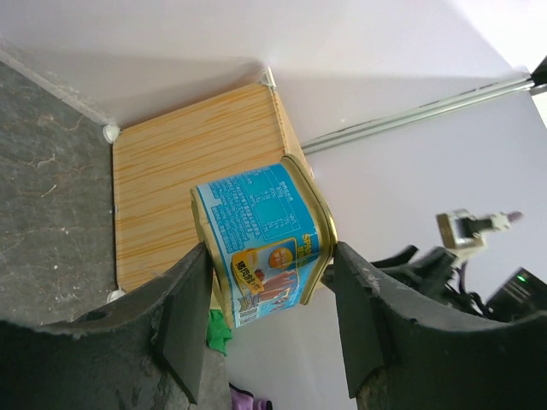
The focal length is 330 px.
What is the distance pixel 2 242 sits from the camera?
0.356 m

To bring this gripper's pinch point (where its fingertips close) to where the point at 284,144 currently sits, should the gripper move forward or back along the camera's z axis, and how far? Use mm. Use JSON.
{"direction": "forward", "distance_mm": 352}

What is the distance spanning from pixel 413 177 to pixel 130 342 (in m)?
0.919

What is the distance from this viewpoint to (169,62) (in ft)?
1.631

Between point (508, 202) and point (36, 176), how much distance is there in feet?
3.189

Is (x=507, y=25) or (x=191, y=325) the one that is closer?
(x=191, y=325)

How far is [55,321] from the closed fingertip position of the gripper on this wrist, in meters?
0.375

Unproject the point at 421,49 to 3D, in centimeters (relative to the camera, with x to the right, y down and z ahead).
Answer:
(27.8, -30.1, 64.3)

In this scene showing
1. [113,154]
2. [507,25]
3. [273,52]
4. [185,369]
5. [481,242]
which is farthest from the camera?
[507,25]

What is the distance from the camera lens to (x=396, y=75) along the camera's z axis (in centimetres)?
71.5

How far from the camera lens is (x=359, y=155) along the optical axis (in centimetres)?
93.1

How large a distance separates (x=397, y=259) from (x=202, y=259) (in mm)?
353

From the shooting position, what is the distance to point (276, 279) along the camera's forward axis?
0.476 feet

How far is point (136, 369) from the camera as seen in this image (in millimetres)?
63

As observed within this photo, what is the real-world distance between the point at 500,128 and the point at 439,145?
0.160m

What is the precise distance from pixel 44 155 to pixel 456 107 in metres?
0.940

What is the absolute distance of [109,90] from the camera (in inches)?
20.49

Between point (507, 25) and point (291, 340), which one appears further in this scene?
point (291, 340)

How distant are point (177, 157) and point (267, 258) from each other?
0.451 meters

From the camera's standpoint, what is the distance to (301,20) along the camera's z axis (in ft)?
1.595

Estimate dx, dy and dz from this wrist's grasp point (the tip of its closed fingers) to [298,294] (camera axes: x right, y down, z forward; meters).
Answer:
(0.012, 0.025, 0.013)

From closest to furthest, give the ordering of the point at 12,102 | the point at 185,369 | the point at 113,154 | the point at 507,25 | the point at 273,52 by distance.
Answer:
the point at 185,369
the point at 12,102
the point at 273,52
the point at 113,154
the point at 507,25

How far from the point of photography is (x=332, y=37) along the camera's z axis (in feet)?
1.767

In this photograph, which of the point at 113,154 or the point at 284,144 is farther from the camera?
the point at 113,154

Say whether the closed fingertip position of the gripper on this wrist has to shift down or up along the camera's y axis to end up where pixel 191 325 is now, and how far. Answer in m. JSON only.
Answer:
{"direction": "down", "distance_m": 0.018}

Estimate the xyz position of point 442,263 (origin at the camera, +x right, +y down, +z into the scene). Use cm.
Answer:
(15.4, 5.6, 31.3)

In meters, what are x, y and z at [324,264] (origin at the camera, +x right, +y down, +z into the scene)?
(0.021, 0.027, 0.151)
